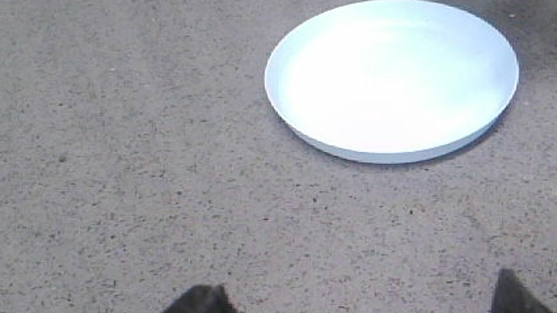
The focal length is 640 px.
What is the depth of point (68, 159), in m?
0.447
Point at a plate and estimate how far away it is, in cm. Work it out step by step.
Pixel: (388, 80)
Edges: (265, 81), (517, 81)
Size in the image = 517 - 265 = 252 px
Real size ≈ 17.9 cm
Distance = focal length · real size / size in the image = 640 · 17.9 / 252 = 45.5 cm
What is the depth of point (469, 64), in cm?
49.2
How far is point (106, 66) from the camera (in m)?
0.523
